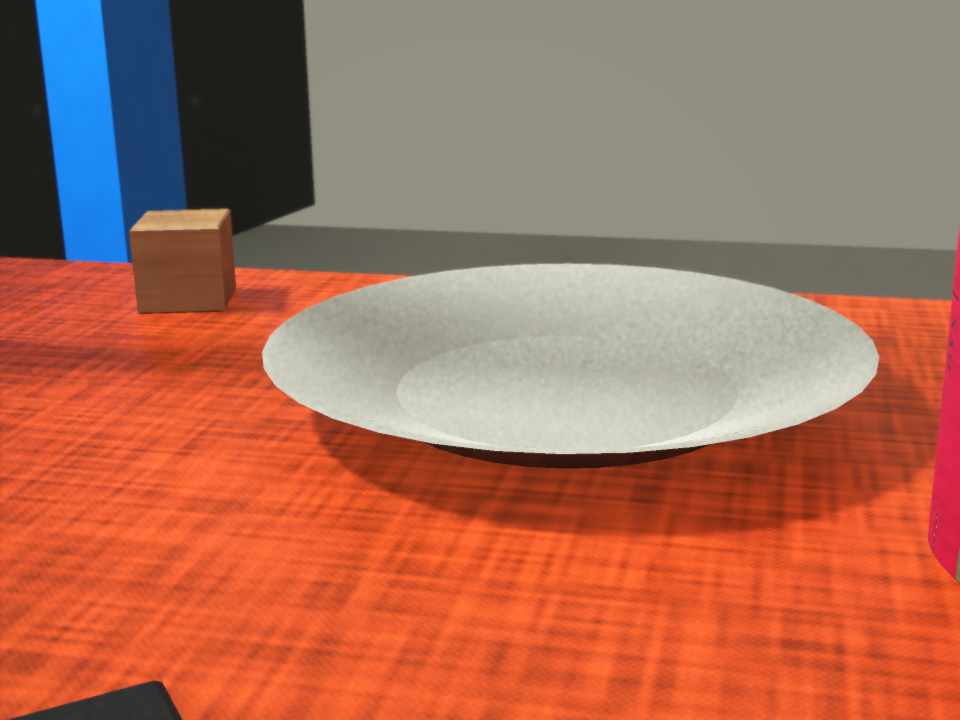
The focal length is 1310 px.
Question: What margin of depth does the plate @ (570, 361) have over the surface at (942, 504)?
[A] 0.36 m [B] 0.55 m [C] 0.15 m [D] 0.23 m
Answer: C

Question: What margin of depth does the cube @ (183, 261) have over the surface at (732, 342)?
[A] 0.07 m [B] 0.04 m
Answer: A

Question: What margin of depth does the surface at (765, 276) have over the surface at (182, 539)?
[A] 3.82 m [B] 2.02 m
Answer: A

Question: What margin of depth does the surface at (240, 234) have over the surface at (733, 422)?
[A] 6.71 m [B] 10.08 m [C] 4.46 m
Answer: C

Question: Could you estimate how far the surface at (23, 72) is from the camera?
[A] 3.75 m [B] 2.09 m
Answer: A

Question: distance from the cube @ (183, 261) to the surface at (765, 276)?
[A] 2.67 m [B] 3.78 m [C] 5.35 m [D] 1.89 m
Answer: B

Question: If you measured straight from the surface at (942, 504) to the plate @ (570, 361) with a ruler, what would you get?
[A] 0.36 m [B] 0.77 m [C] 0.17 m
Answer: C

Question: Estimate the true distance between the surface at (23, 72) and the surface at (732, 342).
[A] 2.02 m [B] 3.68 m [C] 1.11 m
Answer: B

